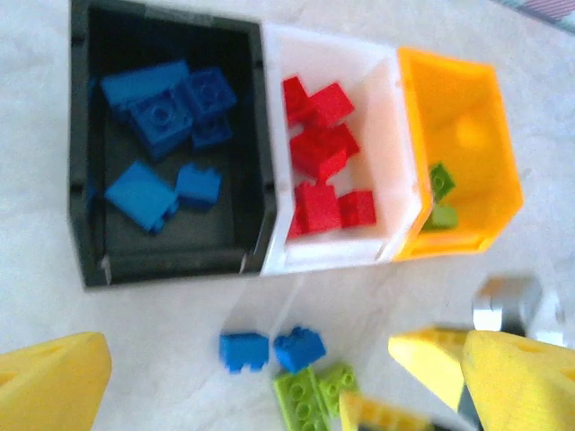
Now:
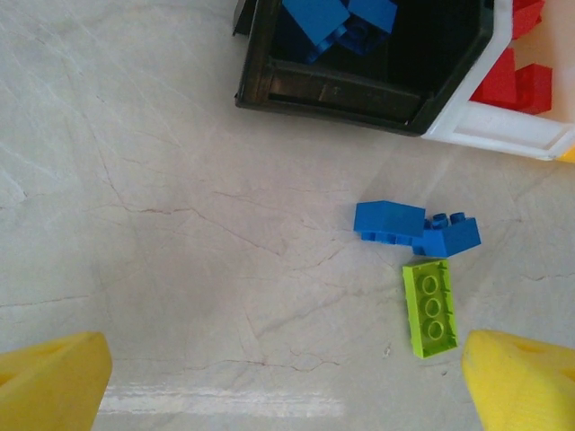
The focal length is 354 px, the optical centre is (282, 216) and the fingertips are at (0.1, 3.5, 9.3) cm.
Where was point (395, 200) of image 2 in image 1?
[254, 324]
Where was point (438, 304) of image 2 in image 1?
[309, 406]
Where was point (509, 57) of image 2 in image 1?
[330, 191]
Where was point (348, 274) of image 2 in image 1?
[218, 398]
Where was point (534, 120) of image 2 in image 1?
[356, 241]
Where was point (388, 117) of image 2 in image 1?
[225, 269]
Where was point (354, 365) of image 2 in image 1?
out of view
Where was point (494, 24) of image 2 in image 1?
[277, 203]
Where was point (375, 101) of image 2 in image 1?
[210, 261]
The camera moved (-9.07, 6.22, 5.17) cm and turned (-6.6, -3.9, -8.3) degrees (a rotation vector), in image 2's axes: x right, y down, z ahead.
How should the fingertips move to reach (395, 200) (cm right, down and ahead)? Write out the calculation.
In image 1: (254, 324)
Lens distortion: small
Without the rotation = (254, 324) rotated by (6.6, 3.9, 8.3) degrees = (267, 277)
Disparity in x = 267 − 395 = -128 px
Pixels from centre = 267 − 282 = -15 px
Depth = (focal length × move right − pixels from centre × move ahead) / disparity = (354 × (-9.07) − (-15) × 5.17) / (-128) = (-3210.78 − (-77.55)) / (-128) = -3133.23 / (-128) = 24.5 cm
Right of the camera = (x − centre x) × depth / focal length = (395 − 282) × 24.5 / 354 = 7.8 cm
Down from the camera = (y − centre y) × depth / focal length = (200 − 216) × 24.5 / 354 = -1.1 cm
From the fingertips = (right, down, depth) − fingertips = (7.8, -1.1, 24.5) − (0.1, 3.5, 9.3) = (7.7, -4.6, 15.2) cm
Between the fingers? no
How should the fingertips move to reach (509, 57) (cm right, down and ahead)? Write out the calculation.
In image 1: (330, 191)
Lens distortion: small
Without the rotation = (330, 191) rotated by (6.6, 3.9, 8.3) degrees = (362, 158)
Disparity in x = 362 − 509 = -147 px
Pixels from centre = 362 − 282 = 80 px
Depth = (focal length × move right − pixels from centre × move ahead) / disparity = (354 × (-9.07) − 80 × 5.17) / (-147) = (-3210.78 − 413.6) / (-147) = -3624.38 / (-147) = 24.7 cm
Right of the camera ≈ 16.2 cm
Down from the camera ≈ -11.2 cm
From the fingertips = (right, down, depth) − fingertips = (16.2, -11.2, 24.7) − (0.1, 3.5, 9.3) = (16.1, -14.7, 15.4) cm
Between the fingers? no
